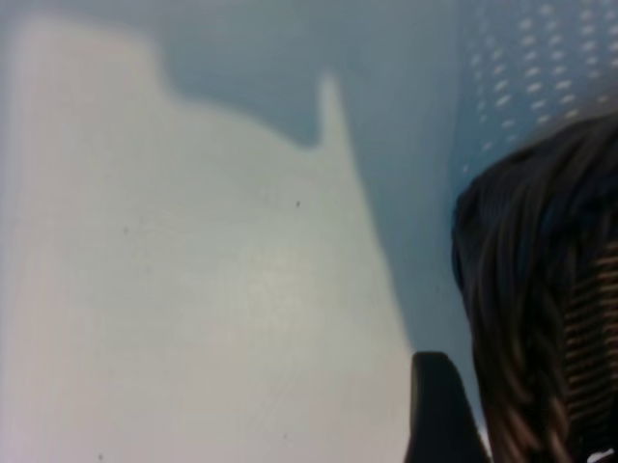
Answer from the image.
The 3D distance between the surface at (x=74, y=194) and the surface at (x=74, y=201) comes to 0.2 cm.
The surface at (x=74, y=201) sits 16.0 cm from the camera.
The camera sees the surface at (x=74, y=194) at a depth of 16.0 cm.
